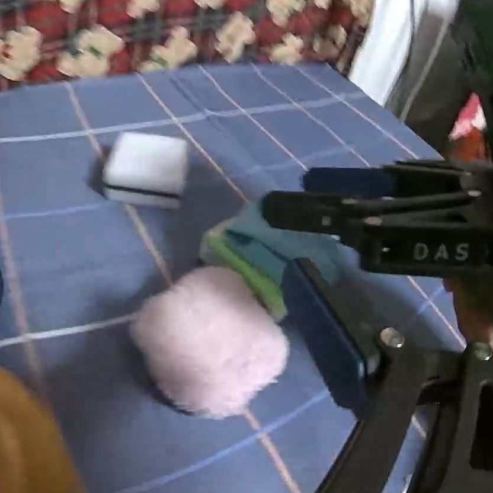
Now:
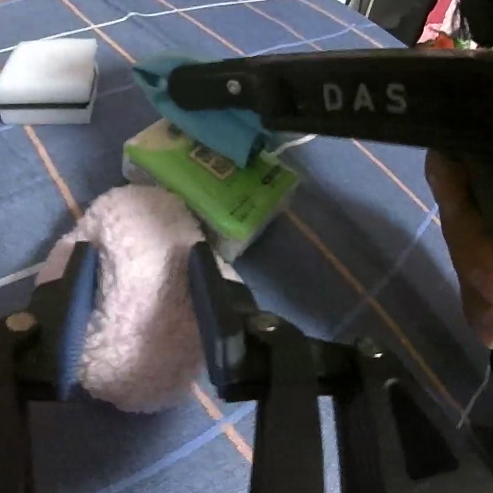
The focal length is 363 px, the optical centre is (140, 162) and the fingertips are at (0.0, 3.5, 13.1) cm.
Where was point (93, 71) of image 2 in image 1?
[186, 170]
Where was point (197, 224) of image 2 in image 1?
[256, 298]
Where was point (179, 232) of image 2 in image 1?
[243, 303]
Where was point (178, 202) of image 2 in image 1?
[242, 281]
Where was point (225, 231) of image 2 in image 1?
[273, 304]
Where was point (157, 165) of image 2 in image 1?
[231, 253]
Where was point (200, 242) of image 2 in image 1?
[258, 312]
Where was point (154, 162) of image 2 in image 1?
[229, 251]
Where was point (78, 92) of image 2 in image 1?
[174, 186]
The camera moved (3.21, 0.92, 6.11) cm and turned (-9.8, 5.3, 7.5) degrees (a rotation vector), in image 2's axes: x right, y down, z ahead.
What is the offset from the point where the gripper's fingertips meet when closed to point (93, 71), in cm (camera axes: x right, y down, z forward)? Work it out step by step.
Same point in image 1: (186, 170)
Lens distortion: small
Without the rotation = (186, 170) rotated by (9.8, -5.3, -7.5) degrees = (149, 104)
Parallax in x = 149 − 93 = 56 px
Pixels from centre = 149 − 140 = 9 px
Depth = (focal length × move right − pixels from centre × move ahead) / parallax = (363 × 3.21 − 9 × 6.11) / 56 = (1165.23 − 54.99) / 56 = 1110.24 / 56 = 19.8 cm
Right of the camera = (x − centre x) × depth / focal length = (93 − 140) × 19.8 / 363 = -2.6 cm
Down from the camera = (y − centre y) × depth / focal length = (71 − 162) × 19.8 / 363 = -5.0 cm
Offset = (right, down, depth) − fingertips = (-2.6, -5.0, 19.8) − (0.0, 3.5, 13.1) = (-2.6, -8.5, 6.7) cm
If I closed now, would that point be between the fingertips? no
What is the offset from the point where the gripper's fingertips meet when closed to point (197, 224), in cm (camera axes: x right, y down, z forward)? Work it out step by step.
Same point in image 1: (256, 298)
Lens distortion: too large to triangulate
Estimated depth ≈ 13.5 cm
Right of the camera = (x − centre x) × depth / focal length = (197 − 140) × 13.5 / 363 = 2.1 cm
Down from the camera = (y − centre y) × depth / focal length = (224 − 162) × 13.5 / 363 = 2.3 cm
Offset = (right, down, depth) − fingertips = (2.1, 2.3, 13.5) − (0.0, 3.5, 13.1) = (2.1, -1.2, 0.4) cm
If I closed now, would that point be between the fingertips? maybe
